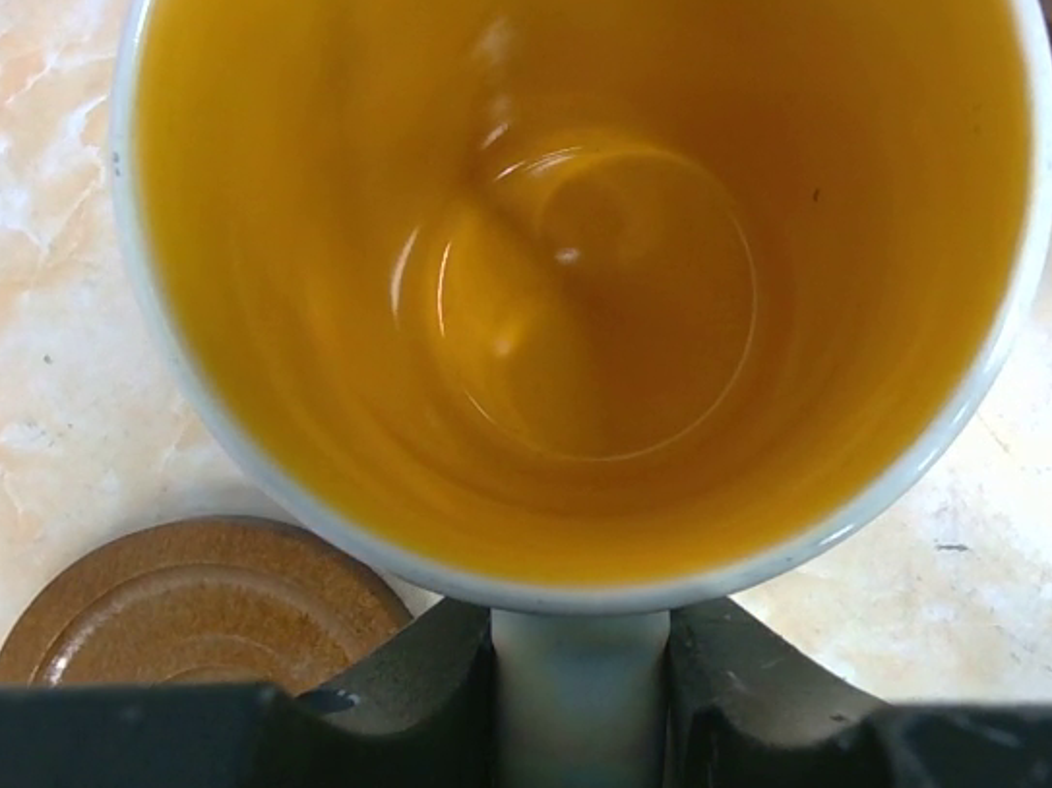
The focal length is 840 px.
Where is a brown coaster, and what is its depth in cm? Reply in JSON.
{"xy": [216, 599], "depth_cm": 19.6}
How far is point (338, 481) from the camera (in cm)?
8.0
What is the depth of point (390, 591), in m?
0.199
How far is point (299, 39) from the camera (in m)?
0.093
